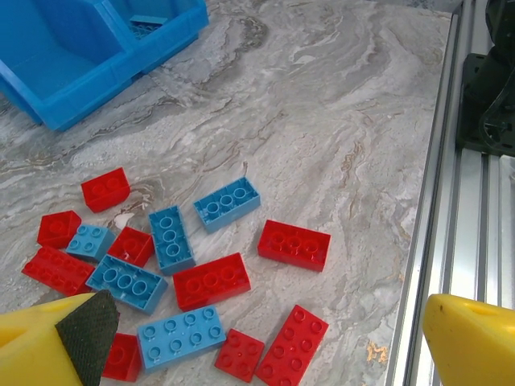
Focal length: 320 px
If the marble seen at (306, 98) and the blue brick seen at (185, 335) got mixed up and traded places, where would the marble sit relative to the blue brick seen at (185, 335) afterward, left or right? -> Left
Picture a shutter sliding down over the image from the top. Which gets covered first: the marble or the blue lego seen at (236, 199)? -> The marble
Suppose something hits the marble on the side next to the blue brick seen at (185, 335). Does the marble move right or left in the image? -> Right
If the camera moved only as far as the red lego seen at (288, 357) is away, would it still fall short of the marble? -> Yes
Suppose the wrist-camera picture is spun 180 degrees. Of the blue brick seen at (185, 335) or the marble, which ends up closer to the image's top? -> The blue brick
